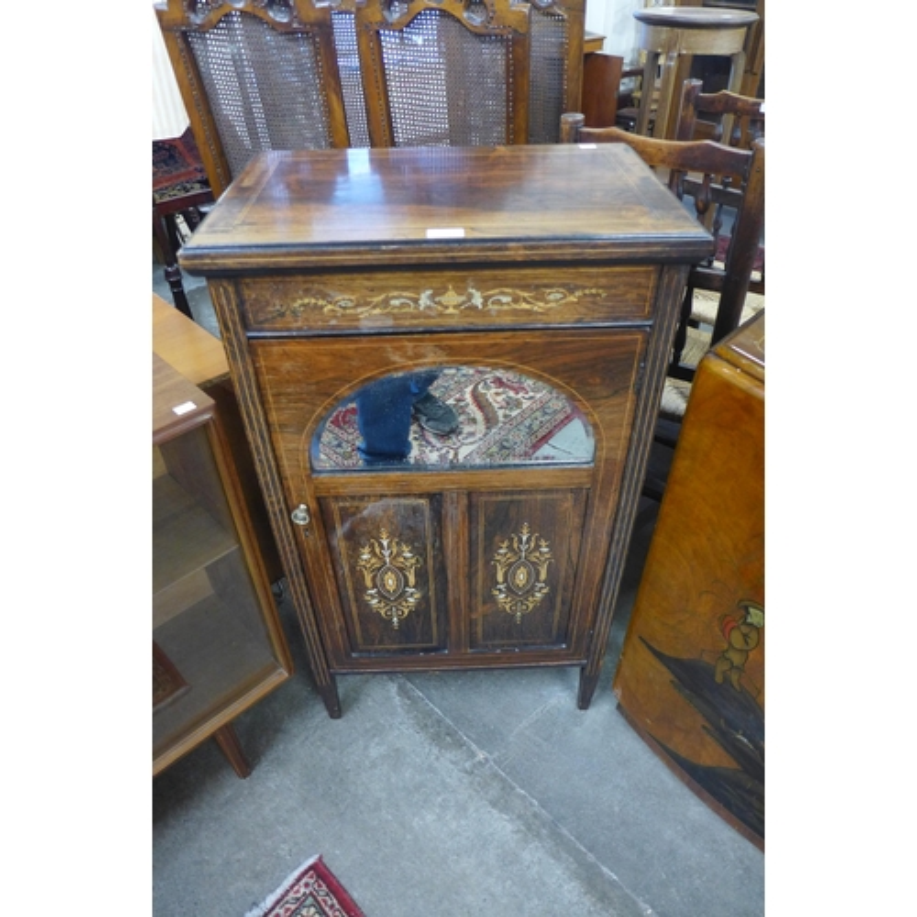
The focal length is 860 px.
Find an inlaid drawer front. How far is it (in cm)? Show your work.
Location: (446, 299)
Opposite edges: (244, 303), (655, 288)
Size in pixels = sqrt((655 - 244)^2 + (303 - 288)^2) = 411 px
Actual size ≈ 51.9 cm
Distance = focal length * actual size / size in pixels = 860 * 51.9 / 411 = 108.6 cm
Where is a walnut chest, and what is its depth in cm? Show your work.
Location: (496, 349)
Opposite edges: (441, 151), (457, 668)
Size in pixels = sqrt((457 - 441)^2 + (668 - 151)^2) = 517 px
Actual size ≈ 72.5 cm
Distance = focal length * actual size / size in pixels = 860 * 72.5 / 517 = 120.6 cm
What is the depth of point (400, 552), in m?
1.405
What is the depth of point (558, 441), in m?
1.292
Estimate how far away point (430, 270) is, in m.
1.050
